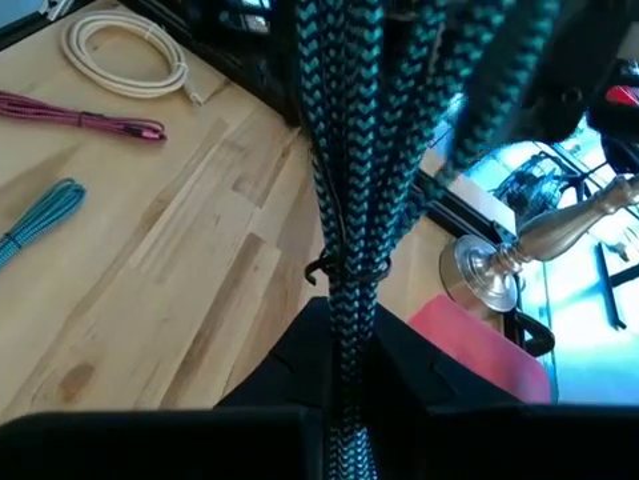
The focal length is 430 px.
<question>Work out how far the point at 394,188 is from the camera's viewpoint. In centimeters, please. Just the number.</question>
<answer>7.4</answer>
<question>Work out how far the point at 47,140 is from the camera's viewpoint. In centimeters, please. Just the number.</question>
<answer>41.1</answer>
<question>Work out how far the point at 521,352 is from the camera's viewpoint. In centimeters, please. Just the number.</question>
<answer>53.8</answer>
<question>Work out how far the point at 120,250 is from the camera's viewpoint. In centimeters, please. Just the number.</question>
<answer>39.6</answer>
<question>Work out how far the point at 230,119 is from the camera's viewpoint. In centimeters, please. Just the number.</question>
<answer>56.8</answer>
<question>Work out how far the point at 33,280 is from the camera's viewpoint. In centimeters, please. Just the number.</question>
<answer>34.3</answer>
